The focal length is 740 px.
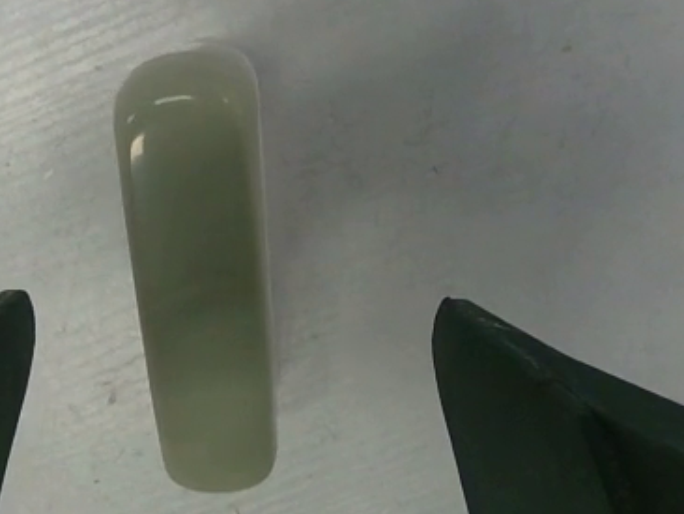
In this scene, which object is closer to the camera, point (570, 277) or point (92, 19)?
point (92, 19)

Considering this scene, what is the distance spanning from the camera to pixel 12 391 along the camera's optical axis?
0.427 ft

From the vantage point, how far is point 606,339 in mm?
216

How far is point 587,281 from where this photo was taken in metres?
0.210

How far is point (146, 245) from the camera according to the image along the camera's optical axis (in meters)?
0.146

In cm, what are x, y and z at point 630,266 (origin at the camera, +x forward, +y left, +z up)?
(21.0, -7.7, -0.2)

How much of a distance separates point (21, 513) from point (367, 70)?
0.539 ft

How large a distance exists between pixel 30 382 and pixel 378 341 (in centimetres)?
9.9

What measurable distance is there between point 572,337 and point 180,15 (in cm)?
13.7

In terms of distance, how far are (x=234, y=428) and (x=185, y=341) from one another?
26mm

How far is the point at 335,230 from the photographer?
0.198m

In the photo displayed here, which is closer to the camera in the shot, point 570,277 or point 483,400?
point 483,400

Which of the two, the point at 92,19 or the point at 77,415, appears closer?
the point at 92,19

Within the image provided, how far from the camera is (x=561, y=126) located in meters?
0.195

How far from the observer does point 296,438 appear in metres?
0.216

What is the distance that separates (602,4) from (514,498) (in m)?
0.129

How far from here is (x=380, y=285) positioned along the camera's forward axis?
204 mm

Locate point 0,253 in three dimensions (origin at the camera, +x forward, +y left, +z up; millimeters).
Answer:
(189, 92, 1)

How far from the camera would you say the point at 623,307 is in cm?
21.4

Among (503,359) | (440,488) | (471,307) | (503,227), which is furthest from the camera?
(440,488)

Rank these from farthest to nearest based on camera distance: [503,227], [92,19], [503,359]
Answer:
[503,227]
[92,19]
[503,359]

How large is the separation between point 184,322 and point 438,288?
7.9 cm

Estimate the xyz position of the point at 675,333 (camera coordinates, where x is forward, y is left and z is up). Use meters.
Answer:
(0.218, -0.092, -0.021)
